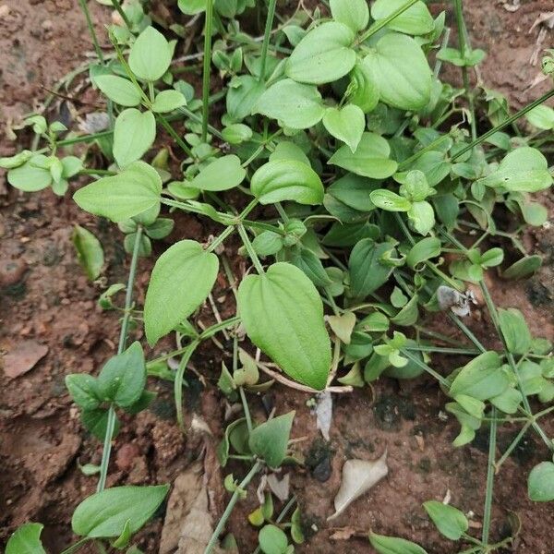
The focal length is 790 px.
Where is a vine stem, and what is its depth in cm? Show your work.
Location: (120, 349)
Edges: (100, 491), (138, 225)
Size in the image = sqrt((138 - 100)^2 + (491 - 225)^2) = 269 px
True size: about 9.1 cm
Distance = focal length * true size / size in the image = 790 * 9.1 / 269 = 26.7 cm
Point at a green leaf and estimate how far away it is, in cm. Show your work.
Location: (287, 322)
Edges: (262, 274), (321, 389)
Size in the image = sqrt((321 - 262)^2 + (389 - 274)^2) = 129 px
True size: about 3.8 cm
Distance = focal length * true size / size in the image = 790 * 3.8 / 129 = 23.3 cm
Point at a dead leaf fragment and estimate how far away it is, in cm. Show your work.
Location: (358, 481)
Edges: (327, 520), (386, 451)
Size in the image = sqrt((386 - 327)^2 + (520 - 451)^2) = 91 px
True size: about 3.5 cm
Distance = focal length * true size / size in the image = 790 * 3.5 / 91 = 30.4 cm
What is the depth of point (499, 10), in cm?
34.2
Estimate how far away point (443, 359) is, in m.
0.31
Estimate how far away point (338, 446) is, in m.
0.31
